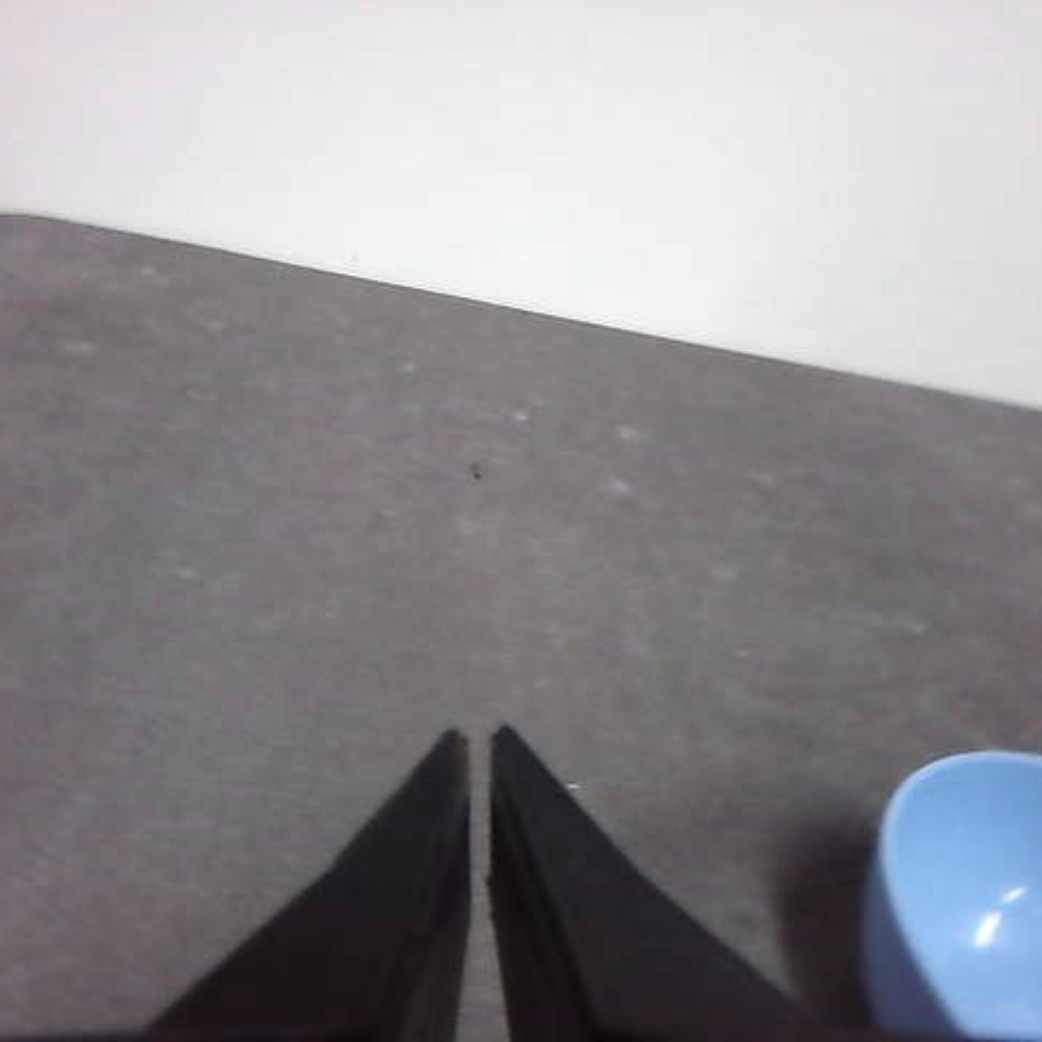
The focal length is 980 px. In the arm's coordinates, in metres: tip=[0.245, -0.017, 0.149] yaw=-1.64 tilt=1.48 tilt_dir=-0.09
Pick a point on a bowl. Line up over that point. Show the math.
Bowl: at (1017, 901)
Going straight down, the gripper lands: below the image
Offset right in the image ≈ 0.183 m
Offset up in the image ≈ 0.113 m
Image right, in the arm's axes = (cos(yaw), sin(yaw)) = (cos(-1.64), sin(-1.64)) = (-0.069, -0.998)
Image up, in the arm's axes = (-sin(yaw), cos(yaw)) = (0.998, -0.069)
Move = offset right · image right + offset up · image up = 0.183 · (-0.069, -0.998) + 0.113 · (0.998, -0.069) = (0.100, -0.190) m
Target = tip + move = (0.245, -0.017) + (0.100, -0.190) = (0.345, -0.207) m
Length of the move = √(0.100² + (-0.190)²) = 0.215 m
Lined up before moving (within 0.02 m)? 0.215 ≥ 0.02, so no
